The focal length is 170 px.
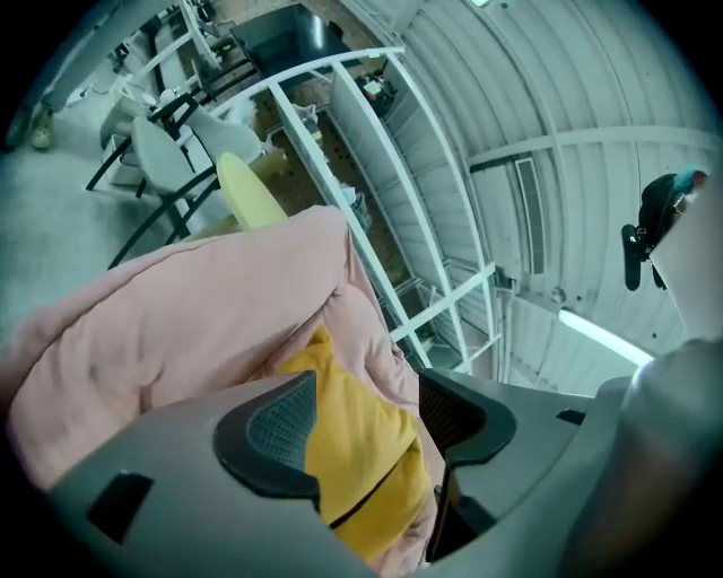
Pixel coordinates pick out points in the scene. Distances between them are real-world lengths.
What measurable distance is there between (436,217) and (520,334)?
2.806 metres

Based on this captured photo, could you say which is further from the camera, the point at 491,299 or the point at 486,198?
the point at 491,299

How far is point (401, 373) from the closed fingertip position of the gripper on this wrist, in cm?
23.6

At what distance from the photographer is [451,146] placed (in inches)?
57.58

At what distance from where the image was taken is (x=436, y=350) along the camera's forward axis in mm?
2083

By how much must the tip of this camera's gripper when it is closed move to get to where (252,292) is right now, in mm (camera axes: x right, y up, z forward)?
(-115, 50, 34)

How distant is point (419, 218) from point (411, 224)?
0.625 feet

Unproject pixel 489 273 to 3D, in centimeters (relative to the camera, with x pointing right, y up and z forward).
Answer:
(113.9, 14.0, 136.9)

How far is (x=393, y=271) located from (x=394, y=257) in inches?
5.88

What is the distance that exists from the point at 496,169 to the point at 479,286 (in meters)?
1.195

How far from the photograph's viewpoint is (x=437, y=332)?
2.222m

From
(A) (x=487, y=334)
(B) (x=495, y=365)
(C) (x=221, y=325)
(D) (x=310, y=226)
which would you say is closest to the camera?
(C) (x=221, y=325)

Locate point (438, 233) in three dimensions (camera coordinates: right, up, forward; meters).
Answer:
(0.783, 0.601, 1.704)

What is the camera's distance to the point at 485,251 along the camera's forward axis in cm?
194.8

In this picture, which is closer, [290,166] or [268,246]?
[268,246]

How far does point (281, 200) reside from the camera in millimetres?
1342

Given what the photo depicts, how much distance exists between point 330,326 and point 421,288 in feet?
5.750

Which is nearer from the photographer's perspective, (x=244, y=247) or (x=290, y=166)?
(x=244, y=247)

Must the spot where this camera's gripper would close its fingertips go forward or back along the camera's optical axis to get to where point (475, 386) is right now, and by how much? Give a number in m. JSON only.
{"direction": "back", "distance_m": 0.053}

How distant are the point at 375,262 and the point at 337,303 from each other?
0.860m

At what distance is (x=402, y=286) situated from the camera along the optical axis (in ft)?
6.061

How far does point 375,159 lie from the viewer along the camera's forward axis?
1.077m

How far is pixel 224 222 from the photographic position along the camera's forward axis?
0.361 meters

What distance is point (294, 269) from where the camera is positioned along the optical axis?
18.6cm

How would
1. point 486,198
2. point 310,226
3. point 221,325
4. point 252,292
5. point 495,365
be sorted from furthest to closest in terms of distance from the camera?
point 495,365, point 486,198, point 310,226, point 252,292, point 221,325

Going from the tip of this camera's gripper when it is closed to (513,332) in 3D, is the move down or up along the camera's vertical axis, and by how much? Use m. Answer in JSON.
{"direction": "down", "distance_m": 0.785}

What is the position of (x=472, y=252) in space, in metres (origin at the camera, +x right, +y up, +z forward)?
(0.940, 0.324, 1.344)
